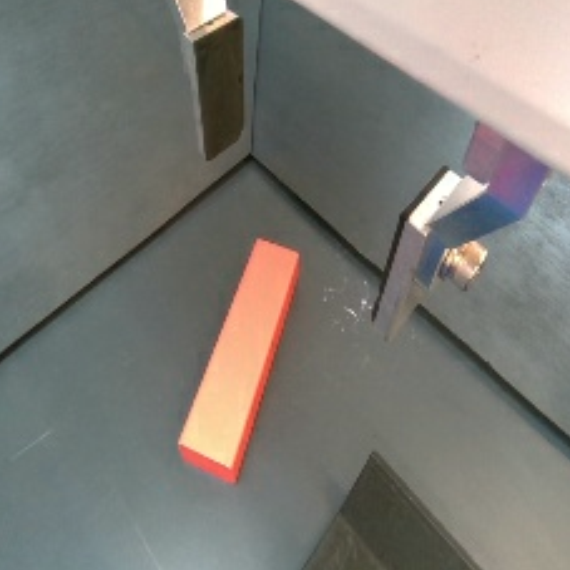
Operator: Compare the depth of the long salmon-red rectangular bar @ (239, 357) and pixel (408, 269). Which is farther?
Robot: the long salmon-red rectangular bar @ (239, 357)
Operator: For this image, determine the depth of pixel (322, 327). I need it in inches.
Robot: 13.3 inches
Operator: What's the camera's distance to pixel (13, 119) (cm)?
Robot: 30.5 centimeters
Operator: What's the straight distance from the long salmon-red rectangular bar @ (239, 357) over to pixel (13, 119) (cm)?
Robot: 23.1 centimeters
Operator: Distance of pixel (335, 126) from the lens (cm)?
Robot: 38.4 centimeters
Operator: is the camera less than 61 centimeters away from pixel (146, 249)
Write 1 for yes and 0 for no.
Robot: 1
